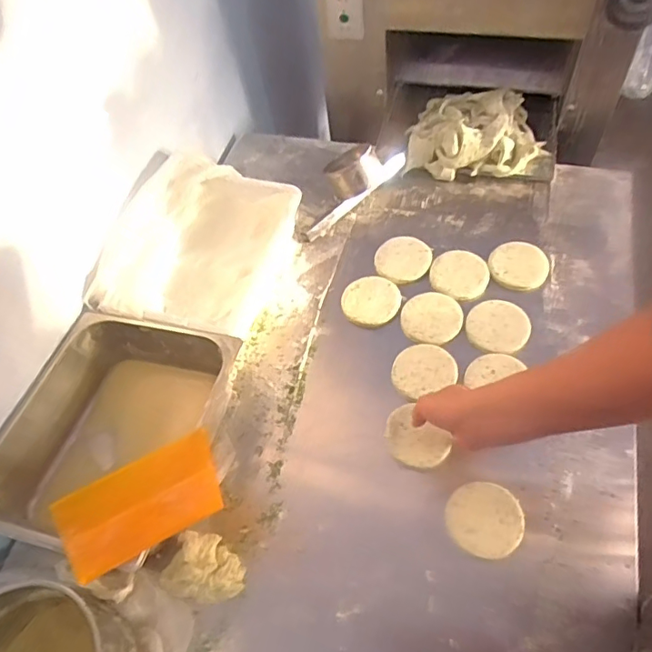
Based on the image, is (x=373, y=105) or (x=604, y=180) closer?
(x=604, y=180)

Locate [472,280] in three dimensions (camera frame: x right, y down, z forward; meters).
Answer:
(0.244, -0.075, 0.863)

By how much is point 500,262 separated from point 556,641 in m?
0.558

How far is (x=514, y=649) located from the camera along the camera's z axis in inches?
22.67

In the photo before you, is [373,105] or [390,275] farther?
[373,105]

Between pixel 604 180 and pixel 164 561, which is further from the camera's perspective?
pixel 604 180

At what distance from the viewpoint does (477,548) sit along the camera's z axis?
0.638 m

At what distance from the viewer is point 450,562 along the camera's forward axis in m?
0.641

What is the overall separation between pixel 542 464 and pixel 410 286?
350 mm

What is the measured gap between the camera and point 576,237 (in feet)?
3.011

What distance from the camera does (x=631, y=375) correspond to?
0.449 m

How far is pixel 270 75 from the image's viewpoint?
1472 mm

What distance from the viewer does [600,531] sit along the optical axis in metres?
0.635

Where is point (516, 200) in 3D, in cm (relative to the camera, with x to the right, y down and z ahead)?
(35.5, -23.4, 97.3)

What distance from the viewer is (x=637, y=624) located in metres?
0.559

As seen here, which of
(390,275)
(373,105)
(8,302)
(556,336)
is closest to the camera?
(8,302)

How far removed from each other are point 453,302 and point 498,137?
0.360 meters

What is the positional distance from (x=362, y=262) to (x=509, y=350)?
294mm

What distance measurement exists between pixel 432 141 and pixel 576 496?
685 millimetres

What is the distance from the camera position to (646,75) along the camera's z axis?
1.236m

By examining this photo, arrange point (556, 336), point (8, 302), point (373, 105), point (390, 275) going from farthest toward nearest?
point (373, 105) > point (390, 275) > point (556, 336) > point (8, 302)

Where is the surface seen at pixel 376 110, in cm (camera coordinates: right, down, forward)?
(12.0, -50.3, 124.3)

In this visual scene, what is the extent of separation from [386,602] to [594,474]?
324mm
